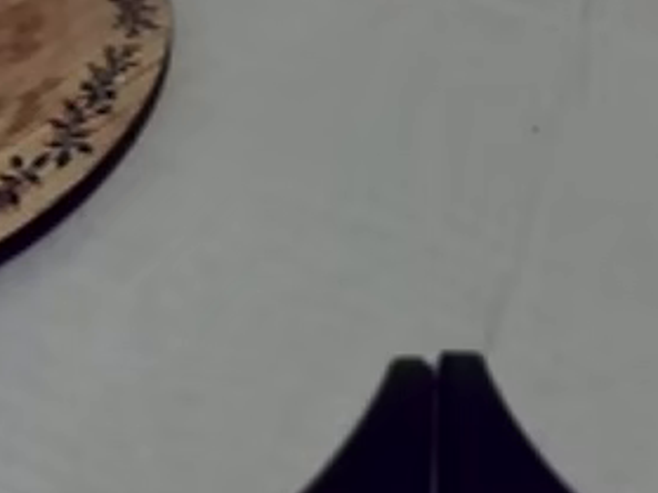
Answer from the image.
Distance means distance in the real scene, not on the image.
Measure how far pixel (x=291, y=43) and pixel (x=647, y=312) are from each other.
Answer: 19.8 cm
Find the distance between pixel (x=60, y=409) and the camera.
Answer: 28.6 cm
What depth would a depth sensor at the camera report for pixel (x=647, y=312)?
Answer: 33.4 cm
